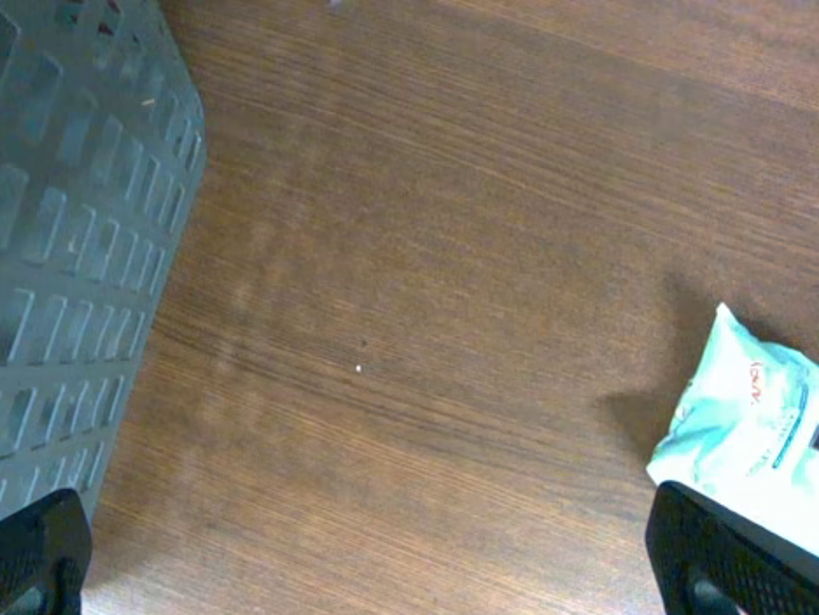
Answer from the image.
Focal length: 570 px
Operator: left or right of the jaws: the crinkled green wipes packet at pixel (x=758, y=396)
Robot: right
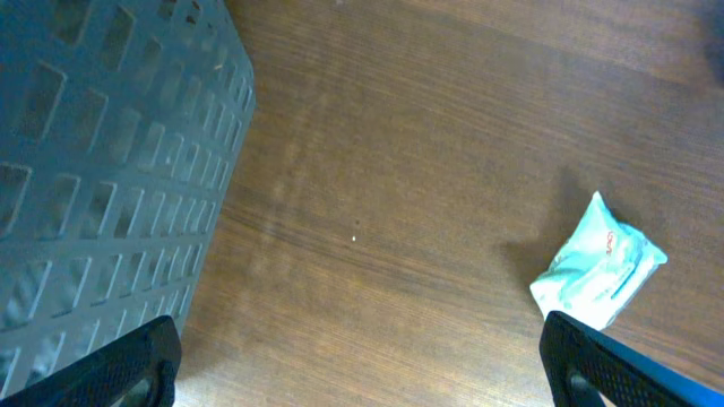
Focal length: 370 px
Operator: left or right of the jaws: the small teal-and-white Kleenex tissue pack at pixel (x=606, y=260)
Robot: right
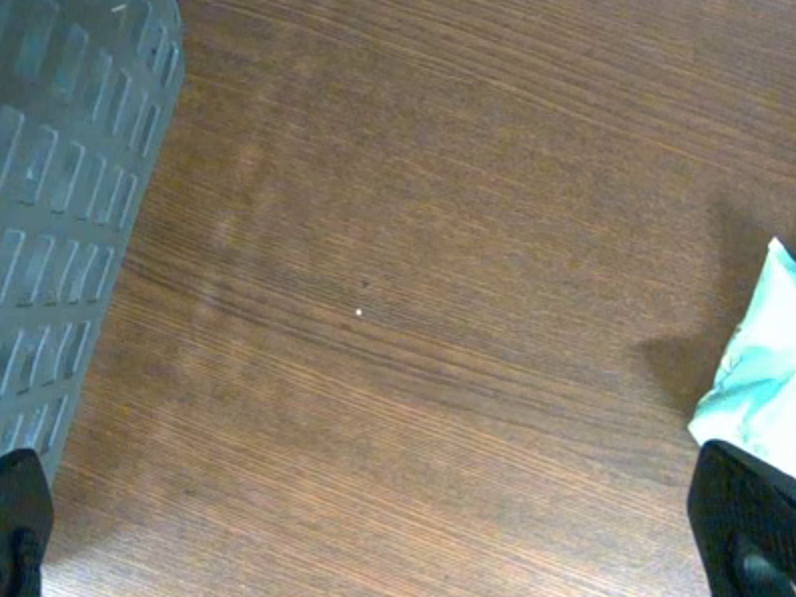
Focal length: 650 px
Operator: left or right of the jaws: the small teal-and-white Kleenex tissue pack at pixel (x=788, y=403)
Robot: right
